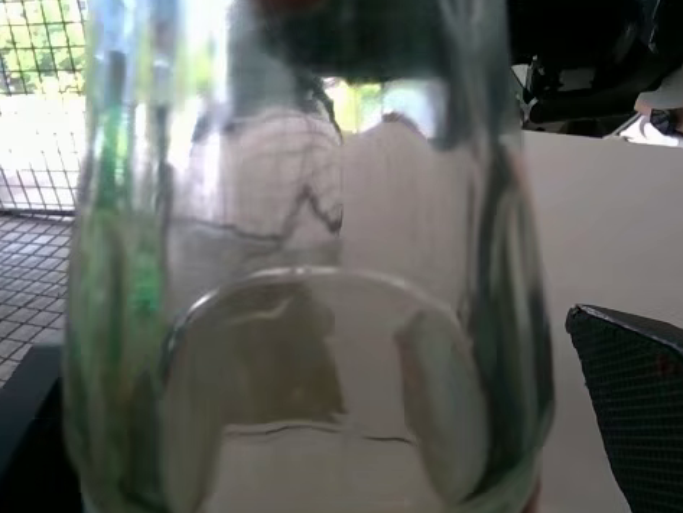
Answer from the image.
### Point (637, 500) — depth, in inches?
3.2 in

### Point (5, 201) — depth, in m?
0.388 m

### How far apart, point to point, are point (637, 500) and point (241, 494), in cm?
5.9 cm

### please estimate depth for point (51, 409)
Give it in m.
0.062 m

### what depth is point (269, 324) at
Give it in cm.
8.0 cm

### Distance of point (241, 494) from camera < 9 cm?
Yes

